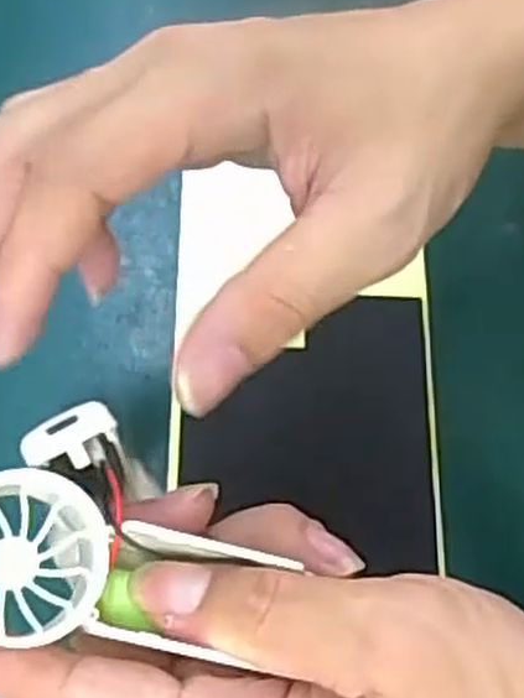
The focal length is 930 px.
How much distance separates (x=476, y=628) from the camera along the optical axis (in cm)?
21.1

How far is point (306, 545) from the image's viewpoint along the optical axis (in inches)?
9.68

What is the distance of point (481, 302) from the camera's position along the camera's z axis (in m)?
0.407

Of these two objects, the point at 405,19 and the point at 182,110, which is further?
the point at 405,19

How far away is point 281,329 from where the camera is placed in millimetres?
218

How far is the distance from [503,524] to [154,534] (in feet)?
0.679

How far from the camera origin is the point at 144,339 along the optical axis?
1.293 feet

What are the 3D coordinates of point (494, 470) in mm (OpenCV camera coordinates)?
(97, 51, 396)

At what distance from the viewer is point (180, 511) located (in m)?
0.246

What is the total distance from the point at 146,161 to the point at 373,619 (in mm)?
112

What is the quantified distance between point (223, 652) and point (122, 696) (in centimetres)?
2.5

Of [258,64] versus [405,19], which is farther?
[405,19]

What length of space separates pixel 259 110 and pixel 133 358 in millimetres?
202

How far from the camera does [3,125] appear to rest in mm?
228

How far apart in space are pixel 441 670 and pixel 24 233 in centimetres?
13.1

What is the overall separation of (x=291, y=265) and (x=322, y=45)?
54 mm

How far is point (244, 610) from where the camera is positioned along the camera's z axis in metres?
0.218

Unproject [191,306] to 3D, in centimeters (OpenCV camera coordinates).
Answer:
(-2.4, -1.5, 31.6)

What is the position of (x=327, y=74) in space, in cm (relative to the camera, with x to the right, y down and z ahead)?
(1.5, -6.4, 21.5)

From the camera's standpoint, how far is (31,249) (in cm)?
20.2
